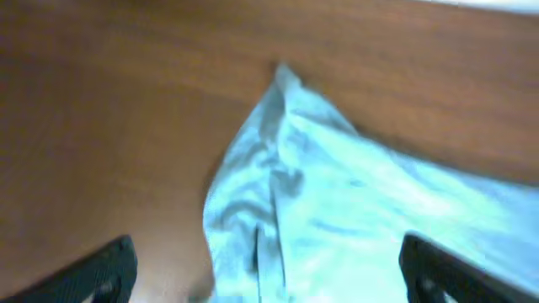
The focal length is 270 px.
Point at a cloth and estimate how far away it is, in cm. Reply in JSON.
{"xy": [318, 198], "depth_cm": 29.2}
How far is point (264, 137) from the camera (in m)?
0.305
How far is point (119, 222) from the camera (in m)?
0.324
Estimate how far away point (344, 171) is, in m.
0.290
